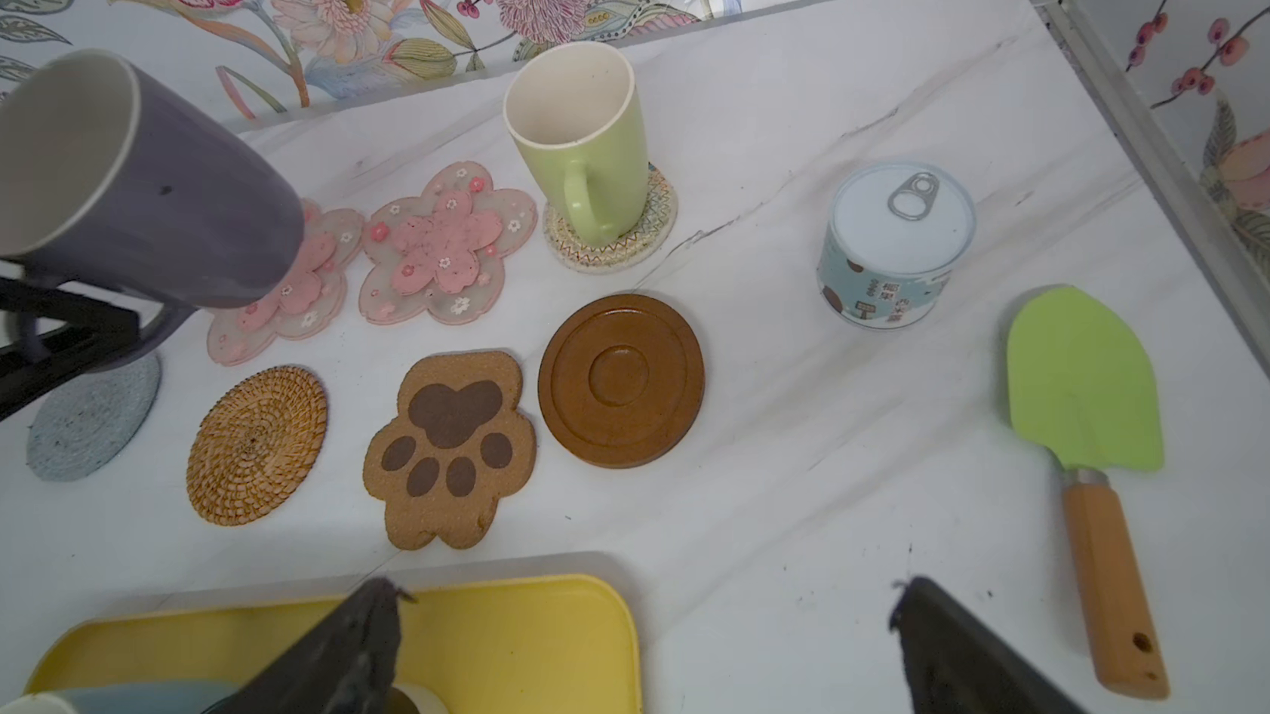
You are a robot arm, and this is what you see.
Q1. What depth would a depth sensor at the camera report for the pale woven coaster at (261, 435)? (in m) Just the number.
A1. 0.365

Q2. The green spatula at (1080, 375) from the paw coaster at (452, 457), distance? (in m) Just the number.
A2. 0.371

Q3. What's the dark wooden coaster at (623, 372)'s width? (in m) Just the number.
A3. 0.108

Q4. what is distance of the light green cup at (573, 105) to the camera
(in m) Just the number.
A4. 0.339

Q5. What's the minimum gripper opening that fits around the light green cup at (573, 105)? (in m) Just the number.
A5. 0.072

